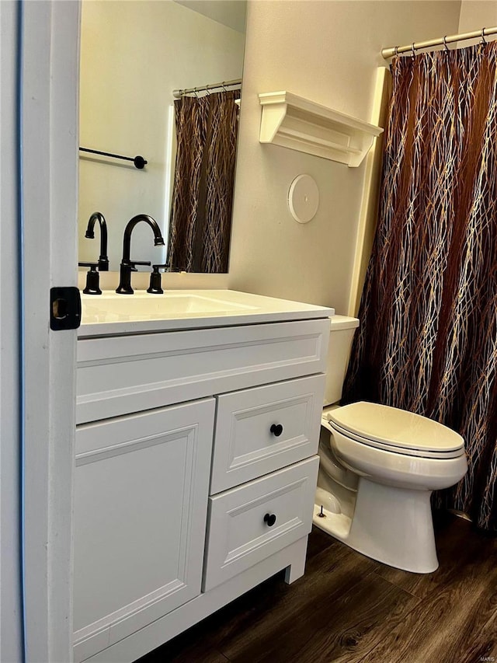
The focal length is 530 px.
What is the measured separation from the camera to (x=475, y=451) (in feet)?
7.12

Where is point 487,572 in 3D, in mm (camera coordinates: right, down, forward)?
(840, 847, 1861)

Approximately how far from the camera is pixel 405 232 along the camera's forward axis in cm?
231

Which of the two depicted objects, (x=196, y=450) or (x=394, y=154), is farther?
(x=394, y=154)

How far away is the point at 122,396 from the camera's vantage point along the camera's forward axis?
3.62 feet

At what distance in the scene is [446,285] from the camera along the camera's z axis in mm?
2225

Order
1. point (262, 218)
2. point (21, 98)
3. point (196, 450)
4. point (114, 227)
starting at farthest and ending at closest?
point (262, 218), point (114, 227), point (196, 450), point (21, 98)

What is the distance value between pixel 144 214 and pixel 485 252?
136 centimetres

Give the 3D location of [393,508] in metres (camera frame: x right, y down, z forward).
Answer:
(0.51, 0.63, 1.87)

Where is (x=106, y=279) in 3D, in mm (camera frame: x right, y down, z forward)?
(-422, -154, 1568)

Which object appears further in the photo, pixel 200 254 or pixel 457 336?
pixel 457 336

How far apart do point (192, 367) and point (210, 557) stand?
53 centimetres

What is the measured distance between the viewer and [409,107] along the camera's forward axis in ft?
7.47

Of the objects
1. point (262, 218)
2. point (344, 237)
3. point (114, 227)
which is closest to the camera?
point (114, 227)

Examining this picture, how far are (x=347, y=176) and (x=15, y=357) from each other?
200cm

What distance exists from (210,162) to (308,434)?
0.95 metres

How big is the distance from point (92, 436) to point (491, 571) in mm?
1562

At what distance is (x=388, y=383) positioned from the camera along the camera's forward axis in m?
2.39

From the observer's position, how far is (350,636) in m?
1.51

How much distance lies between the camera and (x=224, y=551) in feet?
4.65

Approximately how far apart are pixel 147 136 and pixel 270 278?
73cm

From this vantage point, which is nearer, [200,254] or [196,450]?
[196,450]

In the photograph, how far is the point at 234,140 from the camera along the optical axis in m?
1.81
